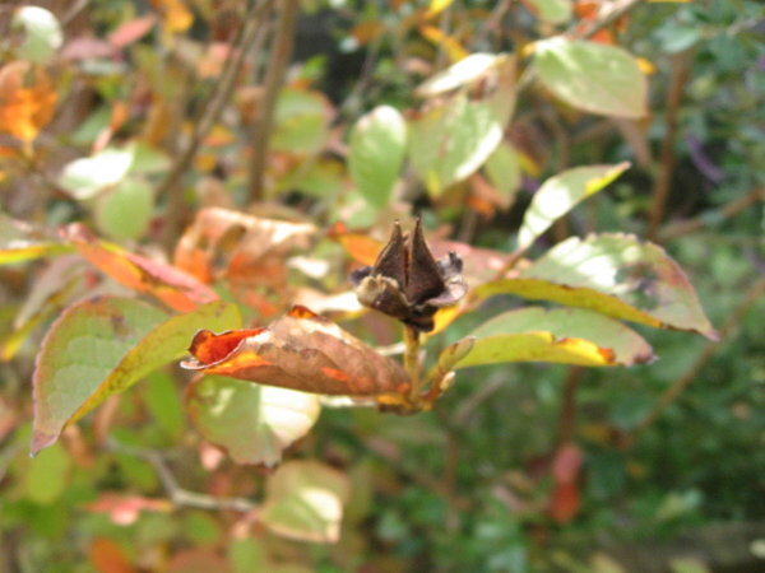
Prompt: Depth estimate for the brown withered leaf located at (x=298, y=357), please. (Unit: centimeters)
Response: 15.8

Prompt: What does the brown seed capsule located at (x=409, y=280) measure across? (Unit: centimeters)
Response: 1.5

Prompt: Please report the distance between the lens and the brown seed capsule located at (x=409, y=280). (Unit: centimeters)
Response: 16.0

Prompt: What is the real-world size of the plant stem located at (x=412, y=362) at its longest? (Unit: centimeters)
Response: 1.1

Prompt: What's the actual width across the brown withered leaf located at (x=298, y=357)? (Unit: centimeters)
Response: 1.0

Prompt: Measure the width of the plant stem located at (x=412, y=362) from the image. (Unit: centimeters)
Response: 0.2

